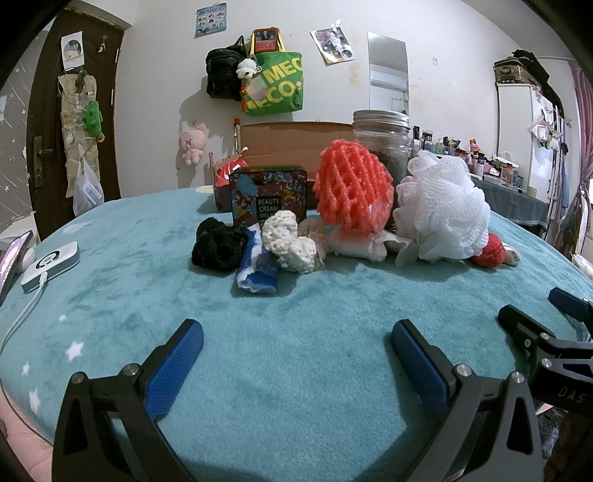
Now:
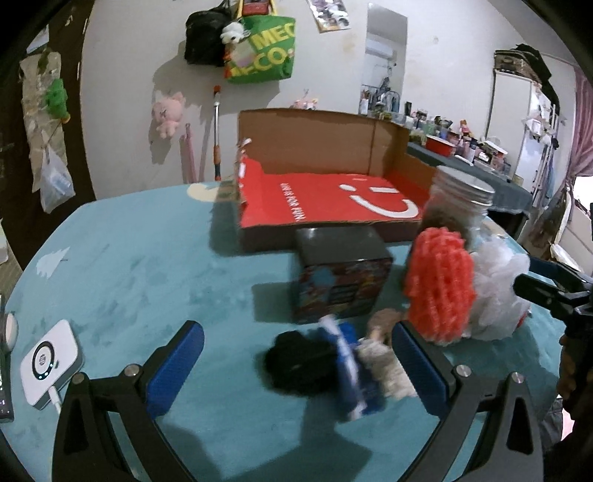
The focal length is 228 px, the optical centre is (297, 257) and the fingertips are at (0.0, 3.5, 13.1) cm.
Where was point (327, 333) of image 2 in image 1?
[249, 232]
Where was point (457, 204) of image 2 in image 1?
[375, 134]
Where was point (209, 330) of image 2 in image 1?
[171, 243]
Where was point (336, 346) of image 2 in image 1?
[252, 238]
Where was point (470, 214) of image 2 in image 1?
[389, 140]
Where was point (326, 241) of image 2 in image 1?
[254, 167]
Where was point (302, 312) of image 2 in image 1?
[237, 223]
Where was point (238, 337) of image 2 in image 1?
[189, 246]
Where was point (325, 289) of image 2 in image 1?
[251, 199]
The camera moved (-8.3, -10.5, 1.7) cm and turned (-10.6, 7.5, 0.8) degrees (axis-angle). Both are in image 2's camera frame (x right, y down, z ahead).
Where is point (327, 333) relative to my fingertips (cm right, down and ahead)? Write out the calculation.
Same point in image 1: (249, 232)
Lens distortion: small
With the camera's turn undone = (249, 232) rotated by (10.6, -7.5, -0.8) degrees = (213, 187)
Shift in y = 187 - 333 = -146 px
Pixels from centre = 187 - 257 = -70 px
Depth = (focal length * move down - pixels from centre * move ahead) / shift = (228 * (-10.5) - (-70) * 1.7) / (-146) = (-2394 - (-119)) / (-146) = -2275 / (-146) = 15.6 cm
Right of the camera ~ 2.1 cm
Down from the camera ~ 5.4 cm
From the fingertips = (right, down, depth) - fingertips = (2.1, 5.4, 15.6) - (0.0, 3.5, 13.1) = (2.1, 1.9, 2.5) cm
Would the fingertips close on that exact spot? no
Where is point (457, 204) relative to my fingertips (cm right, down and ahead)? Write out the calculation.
Same point in image 1: (375, 134)
Lens distortion: too large to triangulate
Estimated depth ~ 14.0 cm
Right of the camera ~ 12.3 cm
Down from the camera ~ -4.1 cm
From the fingertips = (right, down, depth) - fingertips = (12.3, -4.1, 14.0) - (0.0, 3.5, 13.1) = (12.3, -7.6, 0.9) cm
Would the fingertips close on that exact spot? no
